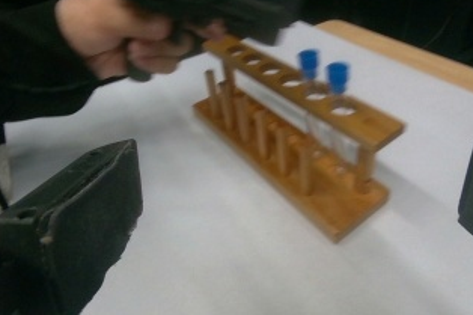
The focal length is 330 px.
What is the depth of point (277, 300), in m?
0.228
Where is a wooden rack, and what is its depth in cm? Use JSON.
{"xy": [329, 186], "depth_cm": 28.7}
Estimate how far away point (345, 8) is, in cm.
153.3
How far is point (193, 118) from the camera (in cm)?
40.9
